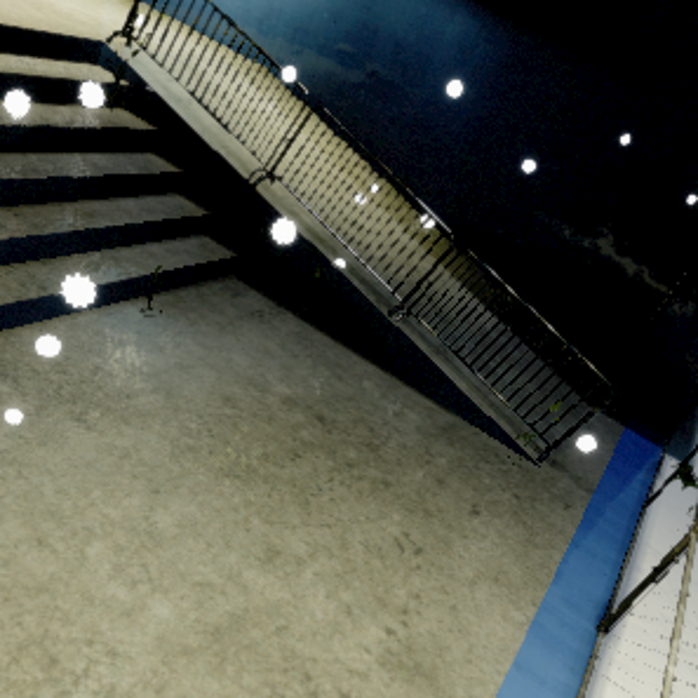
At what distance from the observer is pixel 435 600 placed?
5123 millimetres

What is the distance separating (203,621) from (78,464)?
145cm

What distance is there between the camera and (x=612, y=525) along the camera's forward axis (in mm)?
7285

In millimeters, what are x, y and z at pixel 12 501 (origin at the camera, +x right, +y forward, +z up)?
(-2010, 4197, -907)

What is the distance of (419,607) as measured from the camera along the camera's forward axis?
16.3 ft

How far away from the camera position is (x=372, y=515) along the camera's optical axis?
571cm

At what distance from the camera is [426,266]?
392 inches

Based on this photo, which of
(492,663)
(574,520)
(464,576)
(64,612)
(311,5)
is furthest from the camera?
(311,5)

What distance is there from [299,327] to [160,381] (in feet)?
7.90

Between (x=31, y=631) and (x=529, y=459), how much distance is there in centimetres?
547

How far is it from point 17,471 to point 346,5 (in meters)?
8.87

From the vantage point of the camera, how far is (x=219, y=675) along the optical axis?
3.73 meters

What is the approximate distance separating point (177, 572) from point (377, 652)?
1.33 meters

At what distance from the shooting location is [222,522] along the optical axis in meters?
4.86

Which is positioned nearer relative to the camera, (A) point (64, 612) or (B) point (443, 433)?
(A) point (64, 612)

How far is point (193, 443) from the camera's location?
554cm

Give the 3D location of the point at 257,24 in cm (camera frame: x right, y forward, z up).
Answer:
(-142, 1193, 453)

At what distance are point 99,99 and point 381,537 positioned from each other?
11.2ft

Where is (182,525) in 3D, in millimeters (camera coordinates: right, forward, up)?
(-1086, 4670, -1149)

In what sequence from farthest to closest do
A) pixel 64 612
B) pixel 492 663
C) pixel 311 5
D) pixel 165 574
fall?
1. pixel 311 5
2. pixel 492 663
3. pixel 165 574
4. pixel 64 612

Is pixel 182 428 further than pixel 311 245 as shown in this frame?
No

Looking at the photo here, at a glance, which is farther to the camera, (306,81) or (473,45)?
(306,81)

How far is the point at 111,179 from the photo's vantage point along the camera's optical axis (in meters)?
7.71
